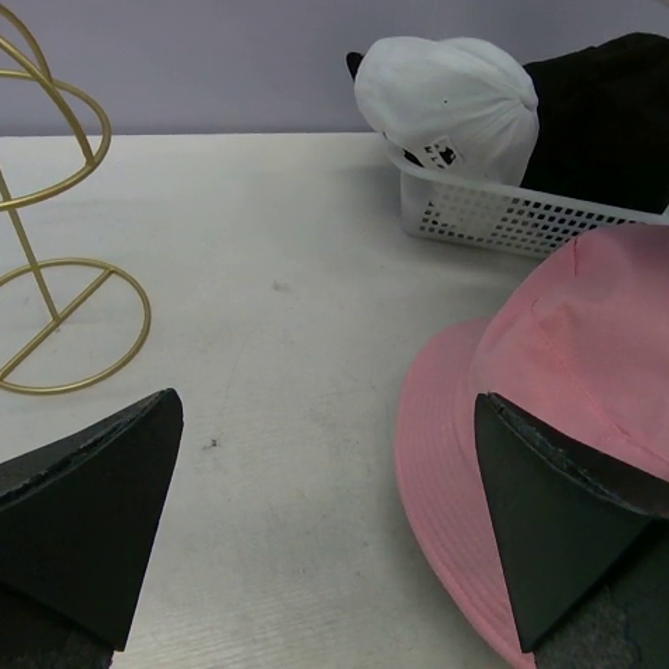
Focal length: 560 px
If an object at the centre and the pink hat were listed from left to right, would the pink hat be listed before or after the centre object? after
Suppose something hits the pink hat on the side opposite the white cap @ (x=453, y=100). Does the pink hat move left or right in the image? left
Cropping in from just one edge, from which edge, bottom or top, would the white cap @ (x=453, y=100) survive longer than the pink hat? bottom
Is `depth(the white cap @ (x=453, y=100)) - depth(the pink hat)` negative or positive? positive
If the white cap @ (x=453, y=100) gets towed away from the middle of the image, which side goes last, right or left? left
Tearing strips off a print of this image starting at its bottom, which of the pink hat or the white cap @ (x=453, y=100) is torn away first? the pink hat
